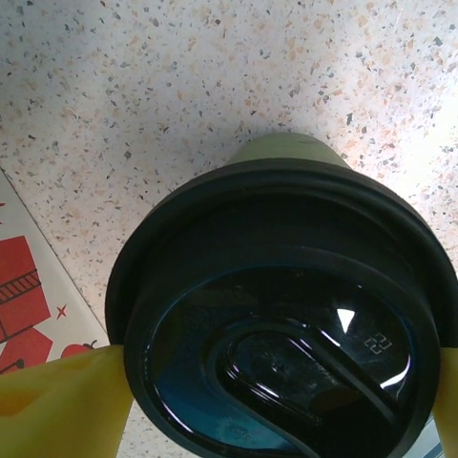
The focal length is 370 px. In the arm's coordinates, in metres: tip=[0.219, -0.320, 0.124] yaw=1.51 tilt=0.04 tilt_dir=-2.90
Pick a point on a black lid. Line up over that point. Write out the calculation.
Black lid: pixel (284, 286)
Spot straight below the gripper: (279, 364)
Offset right in the picture ≈ 0.001 m
Offset up in the picture ≈ 0.026 m
Picture right, in the arm's axes = (cos(yaw), sin(yaw)) = (cos(1.51), sin(1.51)) = (0.061, 0.998)
Picture up, in the arm's axes = (-sin(yaw), cos(yaw)) = (-0.998, 0.061)
Move = offset right × picture right + offset up × picture up = 0.001 × (0.061, 0.998) + 0.026 × (-0.998, 0.061) = (-0.026, 0.003) m
New position = tip + move = (0.219, -0.320) + (-0.026, 0.003) = (0.193, -0.317) m
Length of the move = √((-0.026)² + 0.003²) = 0.026 m
Lined up already (within 0.02 m)? 0.026 ≥ 0.02, so no
